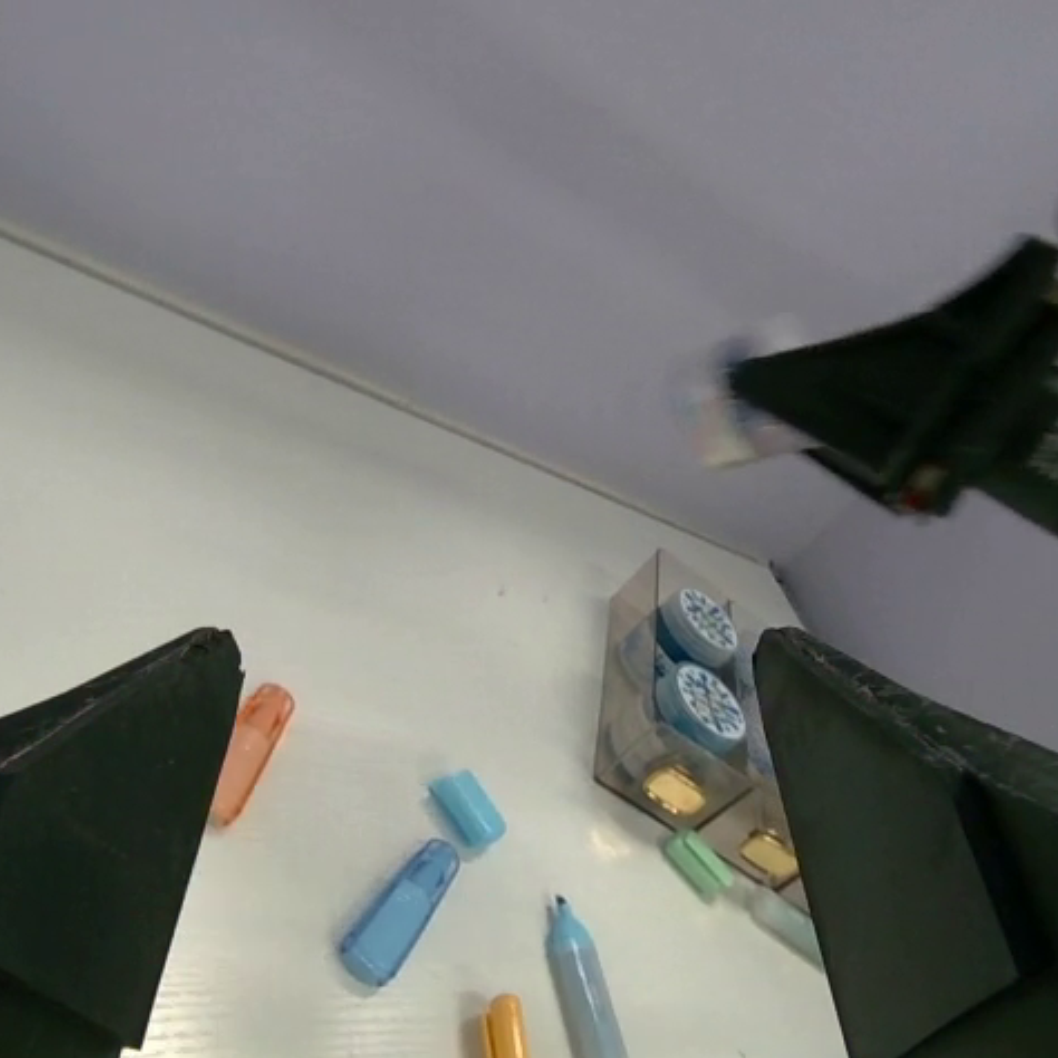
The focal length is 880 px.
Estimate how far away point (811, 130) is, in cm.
69.7
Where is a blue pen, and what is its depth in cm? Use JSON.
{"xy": [590, 1014], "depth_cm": 41.6}
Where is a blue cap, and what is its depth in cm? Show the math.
Pixel: (469, 809)
Edges: (447, 775), (490, 842)
Size in pixels = sqrt((490 - 447)^2 + (842 - 775)^2) = 80 px
Physical size ≈ 4.1 cm
Depth = focal length * physical size / size in pixels = 880 * 4.1 / 80 = 45.1 cm
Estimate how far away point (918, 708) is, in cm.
10.3
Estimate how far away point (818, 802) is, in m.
0.120
